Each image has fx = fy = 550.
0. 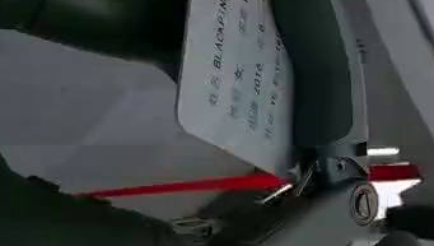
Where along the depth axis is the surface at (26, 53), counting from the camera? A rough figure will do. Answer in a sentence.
The distance from the camera to the surface at (26, 53) is 7 ft.
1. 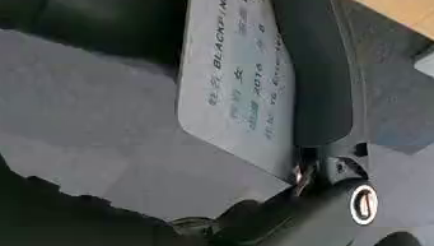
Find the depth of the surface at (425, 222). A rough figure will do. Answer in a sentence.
Looking through the camera, the surface at (425, 222) is about 9 ft away.
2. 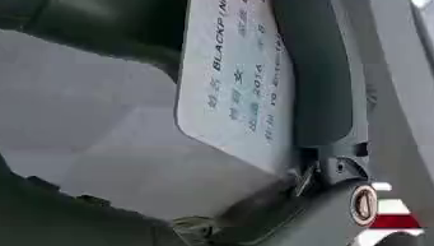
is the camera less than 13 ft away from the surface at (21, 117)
Yes
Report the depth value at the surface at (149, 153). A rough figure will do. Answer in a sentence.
From the viewpoint of this photo, the surface at (149, 153) is 10 ft away.
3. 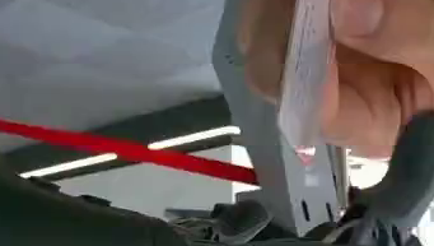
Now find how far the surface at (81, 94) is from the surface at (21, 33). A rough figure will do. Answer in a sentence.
The direct distance between the surface at (21, 33) and the surface at (81, 94) works out to 3 ft.
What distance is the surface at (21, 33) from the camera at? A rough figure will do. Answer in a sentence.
Looking through the camera, the surface at (21, 33) is about 9 ft away.
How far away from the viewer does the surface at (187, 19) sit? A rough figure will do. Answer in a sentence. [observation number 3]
The distance from the camera to the surface at (187, 19) is 8 ft.
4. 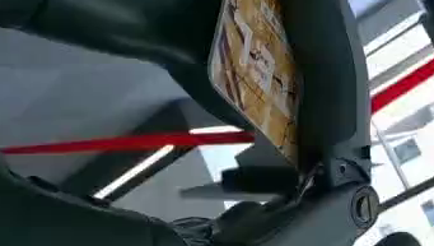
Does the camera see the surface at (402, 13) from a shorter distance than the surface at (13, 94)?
No
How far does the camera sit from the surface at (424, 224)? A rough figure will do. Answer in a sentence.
The surface at (424, 224) is at a depth of 13 ft.
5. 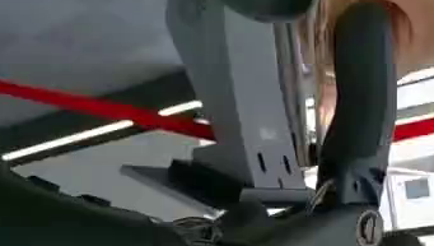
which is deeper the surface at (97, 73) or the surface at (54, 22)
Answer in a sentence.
Ranking the surface at (97, 73) and the surface at (54, 22) by depth, the farther comes out as the surface at (97, 73).
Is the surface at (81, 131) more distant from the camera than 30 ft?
No
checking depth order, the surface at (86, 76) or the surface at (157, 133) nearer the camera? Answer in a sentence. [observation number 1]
Of the two, the surface at (86, 76) and the surface at (157, 133), the one nearest the camera is the surface at (86, 76).
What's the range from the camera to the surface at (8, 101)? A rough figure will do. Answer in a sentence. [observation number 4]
The estimated depth of the surface at (8, 101) from the camera is 9 ft.
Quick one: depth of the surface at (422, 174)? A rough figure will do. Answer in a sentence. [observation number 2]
Along the camera's viewing axis, the surface at (422, 174) is 4 ft out.
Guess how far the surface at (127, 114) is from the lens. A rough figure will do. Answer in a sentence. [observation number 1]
The surface at (127, 114) is at a depth of 6 ft.
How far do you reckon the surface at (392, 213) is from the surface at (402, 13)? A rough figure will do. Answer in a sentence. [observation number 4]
The real-world distance between the surface at (392, 213) and the surface at (402, 13) is approximately 5 ft.
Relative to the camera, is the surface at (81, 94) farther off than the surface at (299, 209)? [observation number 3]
Yes
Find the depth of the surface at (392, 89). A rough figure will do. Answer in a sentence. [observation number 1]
The distance from the camera to the surface at (392, 89) comes out to 6 ft.
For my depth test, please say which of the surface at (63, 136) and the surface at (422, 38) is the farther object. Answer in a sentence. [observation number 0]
Out of the surface at (63, 136) and the surface at (422, 38), the one further from the camera is the surface at (63, 136).
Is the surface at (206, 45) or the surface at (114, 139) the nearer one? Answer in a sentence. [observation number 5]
When the surface at (206, 45) and the surface at (114, 139) are compared by distance to the camera, the closer is the surface at (206, 45).
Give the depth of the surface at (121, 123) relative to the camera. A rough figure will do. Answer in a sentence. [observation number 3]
From the lens, the surface at (121, 123) is about 14 ft away.
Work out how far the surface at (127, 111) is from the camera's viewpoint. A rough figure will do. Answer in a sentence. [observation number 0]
The surface at (127, 111) is at a depth of 9 ft.
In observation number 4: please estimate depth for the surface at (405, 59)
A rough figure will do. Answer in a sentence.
The surface at (405, 59) has a depth from the camera of 13 ft.
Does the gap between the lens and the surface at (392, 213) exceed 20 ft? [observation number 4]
No
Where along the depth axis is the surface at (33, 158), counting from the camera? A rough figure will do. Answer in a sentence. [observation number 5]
The camera sees the surface at (33, 158) at a depth of 14 ft.
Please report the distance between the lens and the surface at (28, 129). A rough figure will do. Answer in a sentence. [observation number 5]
The distance between the lens and the surface at (28, 129) is 14 ft.
